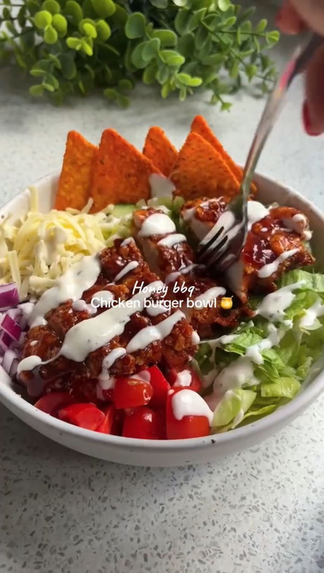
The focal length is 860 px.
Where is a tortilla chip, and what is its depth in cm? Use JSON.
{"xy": [120, 172], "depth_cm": 56.6}
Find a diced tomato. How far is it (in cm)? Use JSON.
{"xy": [184, 422], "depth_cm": 44.3}
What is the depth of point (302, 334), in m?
0.49
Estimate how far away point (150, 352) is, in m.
0.47
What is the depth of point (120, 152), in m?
0.56
